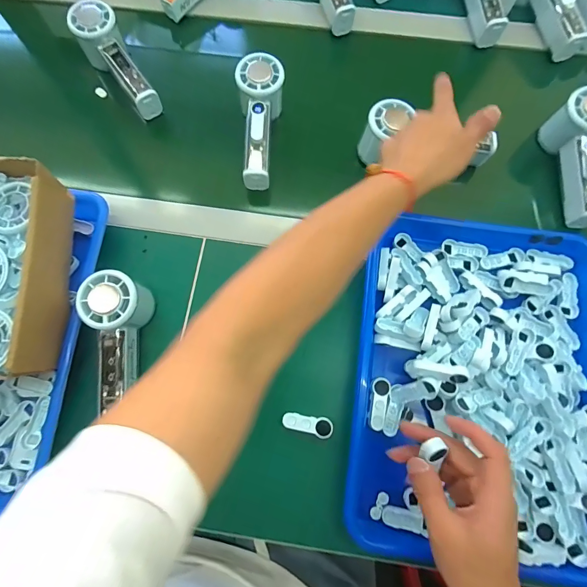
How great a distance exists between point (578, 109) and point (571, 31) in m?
0.140

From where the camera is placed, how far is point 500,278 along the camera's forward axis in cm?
38.8

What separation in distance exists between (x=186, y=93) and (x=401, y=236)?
75.2 centimetres

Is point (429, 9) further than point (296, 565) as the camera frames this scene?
Yes

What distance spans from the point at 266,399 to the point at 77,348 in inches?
8.08

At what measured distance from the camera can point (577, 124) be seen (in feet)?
1.301

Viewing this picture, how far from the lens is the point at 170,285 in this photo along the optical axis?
411 mm

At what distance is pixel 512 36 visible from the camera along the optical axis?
487 millimetres

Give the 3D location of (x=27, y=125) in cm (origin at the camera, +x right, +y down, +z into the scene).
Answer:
(-70.7, -44.5, 90.0)

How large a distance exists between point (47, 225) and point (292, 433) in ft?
1.075

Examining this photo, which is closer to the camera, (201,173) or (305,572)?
(305,572)

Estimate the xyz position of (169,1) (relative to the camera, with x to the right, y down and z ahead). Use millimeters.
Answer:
(-169, -398, 463)

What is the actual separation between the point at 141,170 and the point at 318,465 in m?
0.941

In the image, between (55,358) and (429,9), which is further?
(429,9)

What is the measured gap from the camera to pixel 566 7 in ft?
1.456

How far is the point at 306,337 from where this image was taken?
1.366 ft

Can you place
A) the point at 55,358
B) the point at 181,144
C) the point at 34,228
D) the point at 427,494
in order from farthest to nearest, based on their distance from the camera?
the point at 181,144
the point at 55,358
the point at 34,228
the point at 427,494

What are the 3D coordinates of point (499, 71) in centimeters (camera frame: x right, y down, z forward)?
(30.0, -32.3, 50.9)

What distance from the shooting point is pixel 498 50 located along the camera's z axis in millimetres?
490

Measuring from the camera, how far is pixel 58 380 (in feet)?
1.121

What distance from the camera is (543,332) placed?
373mm

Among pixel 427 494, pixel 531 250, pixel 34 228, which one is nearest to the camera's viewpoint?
pixel 427 494

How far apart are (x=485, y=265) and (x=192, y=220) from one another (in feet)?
1.167
